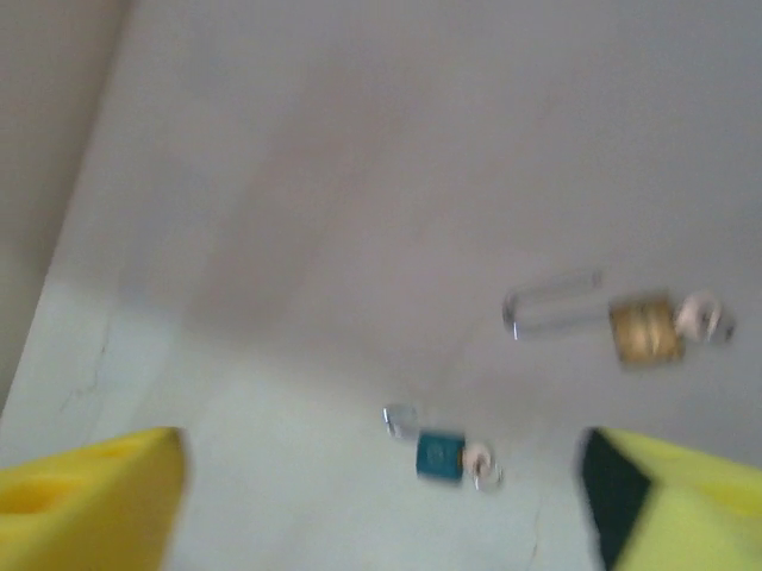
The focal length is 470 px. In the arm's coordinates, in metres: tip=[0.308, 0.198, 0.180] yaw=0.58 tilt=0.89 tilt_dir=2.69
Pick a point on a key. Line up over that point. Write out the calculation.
Key: at (441, 455)
Going straight down, the gripper lands at: (567, 429)
Offset right in the image ≈ -0.066 m
Offset up in the image ≈ -0.015 m
Image right, in the arm's axes = (cos(yaw), sin(yaw)) = (cos(0.58), sin(0.58)) = (0.836, 0.548)
Image up, in the arm's axes = (-sin(yaw), cos(yaw)) = (-0.548, 0.836)
Move = offset right · image right + offset up · image up = -0.066 · (0.836, 0.548) + (-0.015) · (-0.548, 0.836) = (-0.047, -0.049) m
Target = tip + move = (0.308, 0.198) + (-0.047, -0.049) = (0.261, 0.149) m
Distance to move = √((-0.047)² + (-0.049)²) = 0.068 m
Lined up already (within 0.02 m)? 0.068 ≥ 0.02, so no
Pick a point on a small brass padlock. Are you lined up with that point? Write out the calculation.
Small brass padlock: at (643, 330)
Going straight down, the gripper lands at: (567, 429)
Offset right in the image ≈ 0.040 m
Offset up in the image ≈ 0.045 m
Image right, in the arm's axes = (cos(yaw), sin(yaw)) = (cos(0.58), sin(0.58)) = (0.836, 0.548)
Image up, in the arm's axes = (-sin(yaw), cos(yaw)) = (-0.548, 0.836)
Move = offset right · image right + offset up · image up = 0.040 · (0.836, 0.548) + 0.045 · (-0.548, 0.836) = (0.009, 0.060) m
Target = tip + move = (0.308, 0.198) + (0.009, 0.060) = (0.317, 0.258) m
Distance to move = √(0.009² + 0.060²) = 0.061 m
Lined up (within 0.02 m)? 0.061 ≥ 0.02, so no
